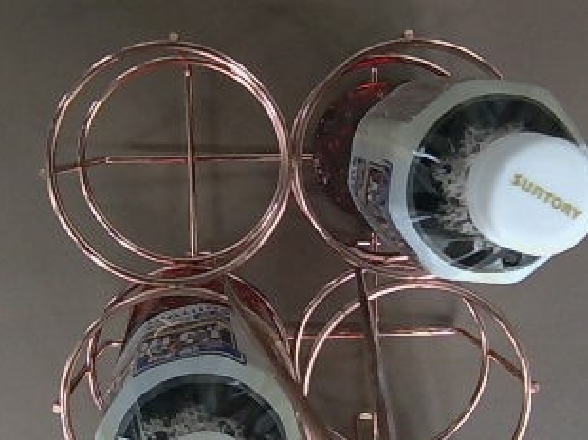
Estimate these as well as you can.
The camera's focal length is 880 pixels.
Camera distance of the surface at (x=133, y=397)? The distance from the camera to the surface at (x=133, y=397) is 0.254 m.
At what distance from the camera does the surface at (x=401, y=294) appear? The image puts the surface at (x=401, y=294) at a depth of 0.438 m.
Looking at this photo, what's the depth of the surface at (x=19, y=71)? Measured from the camera, the surface at (x=19, y=71) is 0.434 m away.
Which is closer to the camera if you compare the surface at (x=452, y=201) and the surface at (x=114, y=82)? In the comparison between the surface at (x=452, y=201) and the surface at (x=114, y=82), the closer to the camera is the surface at (x=452, y=201).
